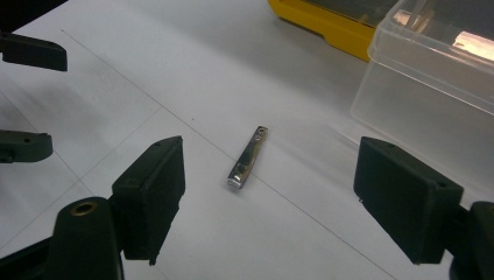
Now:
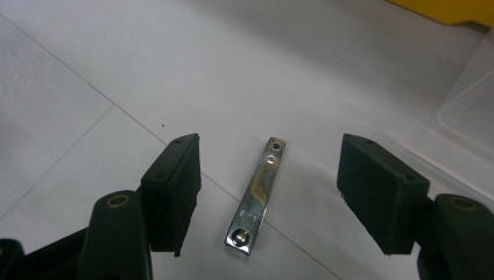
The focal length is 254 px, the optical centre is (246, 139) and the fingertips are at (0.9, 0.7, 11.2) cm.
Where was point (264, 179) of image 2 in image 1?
[253, 148]
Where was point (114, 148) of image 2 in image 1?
[162, 132]
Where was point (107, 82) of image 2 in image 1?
[158, 93]
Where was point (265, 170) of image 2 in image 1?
[254, 144]
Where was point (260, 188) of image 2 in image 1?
[250, 152]
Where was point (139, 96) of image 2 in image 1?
[178, 102]
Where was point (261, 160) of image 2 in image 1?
[252, 139]
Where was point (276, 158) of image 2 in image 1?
[261, 136]
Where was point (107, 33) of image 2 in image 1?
[159, 63]
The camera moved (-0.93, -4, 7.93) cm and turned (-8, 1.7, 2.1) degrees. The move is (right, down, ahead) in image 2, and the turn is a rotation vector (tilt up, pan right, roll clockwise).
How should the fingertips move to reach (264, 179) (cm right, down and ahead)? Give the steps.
Match in image 1: (253, 148)
Lens distortion: small
With the camera's turn undone = (253, 148) rotated by (8, -1.7, -2.1) degrees = (245, 112)
Disparity in y = 112 - 179 = -67 px
Pixels from centre = 112 - 139 = -27 px
Depth = (focal length * move down - pixels from centre * move ahead) / disparity = (254 * (-4) - (-27) * 7.93) / (-67) = (-1016 - (-214.11)) / (-67) = -801.89 / (-67) = 12.0 cm
Right of the camera = (x - centre x) * depth / focal length = (264 - 246) * 12.0 / 254 = 0.9 cm
Down from the camera = (y - centre y) * depth / focal length = (179 - 139) * 12.0 / 254 = 1.9 cm
Offset = (right, down, depth) - fingertips = (0.9, 1.9, 12.0) - (0.9, 0.7, 11.2) = (0.0, 1.2, 0.8) cm
Between the fingers? maybe
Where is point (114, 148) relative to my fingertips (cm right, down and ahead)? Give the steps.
Match in image 1: (162, 132)
Lens distortion: small
With the camera's turn undone = (162, 132) rotated by (8, -1.7, -2.1) degrees = (152, 99)
Disparity in y = 99 - 148 = -49 px
Pixels from centre = 99 - 139 = -40 px
Depth = (focal length * move down - pixels from centre * move ahead) / disparity = (254 * (-4) - (-40) * 7.93) / (-49) = (-1016 - (-317.2)) / (-49) = -698.8 / (-49) = 14.3 cm
Right of the camera = (x - centre x) * depth / focal length = (114 - 246) * 14.3 / 254 = -7.4 cm
Down from the camera = (y - centre y) * depth / focal length = (148 - 139) * 14.3 / 254 = 0.5 cm
Offset = (right, down, depth) - fingertips = (-7.4, 0.5, 14.3) - (0.9, 0.7, 11.2) = (-8.3, -0.2, 3.1) cm
Between the fingers? no
